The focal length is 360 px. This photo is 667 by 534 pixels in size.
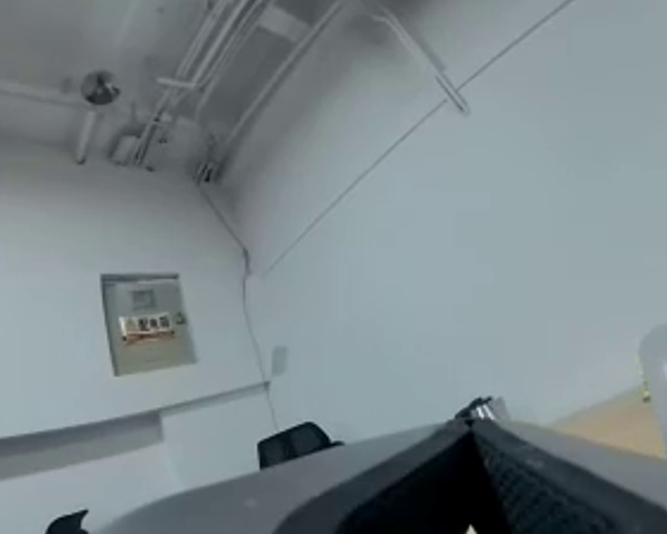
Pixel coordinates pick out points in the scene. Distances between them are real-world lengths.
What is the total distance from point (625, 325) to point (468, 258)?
0.643 m

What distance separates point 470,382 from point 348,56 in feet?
5.799

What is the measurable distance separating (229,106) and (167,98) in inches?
15.81

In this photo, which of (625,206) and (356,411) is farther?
(356,411)

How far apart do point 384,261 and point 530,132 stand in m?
0.851

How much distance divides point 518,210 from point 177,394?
6.206 ft

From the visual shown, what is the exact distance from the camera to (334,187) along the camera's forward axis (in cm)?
188.8

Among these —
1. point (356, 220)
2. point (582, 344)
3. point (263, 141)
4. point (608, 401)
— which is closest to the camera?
point (608, 401)

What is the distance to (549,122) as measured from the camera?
1.079m

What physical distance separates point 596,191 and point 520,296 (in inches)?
18.68

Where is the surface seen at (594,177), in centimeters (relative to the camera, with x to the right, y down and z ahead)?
(86.2, -30.8, 97.0)

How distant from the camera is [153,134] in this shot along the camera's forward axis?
222.1 cm

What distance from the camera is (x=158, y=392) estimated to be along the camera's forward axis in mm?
1875

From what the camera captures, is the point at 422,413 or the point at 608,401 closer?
the point at 608,401

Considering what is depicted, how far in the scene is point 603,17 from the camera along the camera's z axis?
888 mm

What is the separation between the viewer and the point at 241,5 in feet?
5.521

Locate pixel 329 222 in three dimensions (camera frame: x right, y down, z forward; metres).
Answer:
(-0.023, -0.229, 1.915)

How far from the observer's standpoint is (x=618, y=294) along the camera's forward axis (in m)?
0.923

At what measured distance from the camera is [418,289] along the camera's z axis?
151.8cm

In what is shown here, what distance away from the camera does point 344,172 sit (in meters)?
1.834

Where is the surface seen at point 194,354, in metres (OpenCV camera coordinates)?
(-0.794, 0.482, 2.082)

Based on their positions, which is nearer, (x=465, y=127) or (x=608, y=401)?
(x=608, y=401)

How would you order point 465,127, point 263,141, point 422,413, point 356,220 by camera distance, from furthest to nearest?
point 263,141 → point 356,220 → point 422,413 → point 465,127
